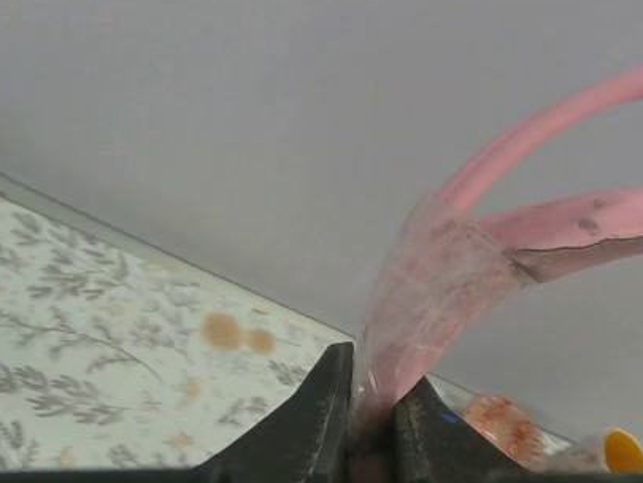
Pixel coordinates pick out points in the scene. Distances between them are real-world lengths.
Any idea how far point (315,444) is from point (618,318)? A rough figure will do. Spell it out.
sixty-one centimetres
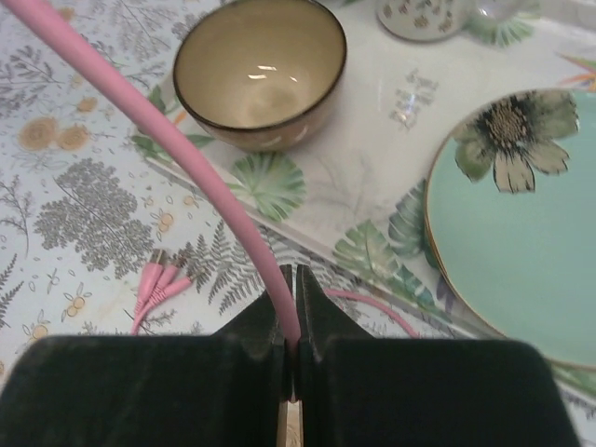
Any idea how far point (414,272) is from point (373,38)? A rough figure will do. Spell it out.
twenty-two centimetres
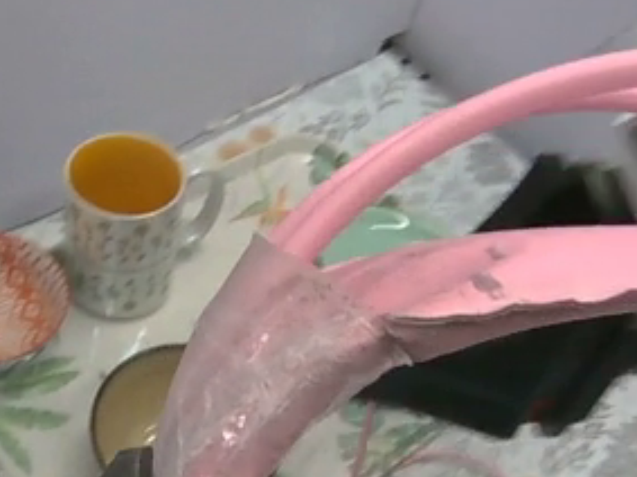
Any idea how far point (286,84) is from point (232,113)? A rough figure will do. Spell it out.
eight centimetres
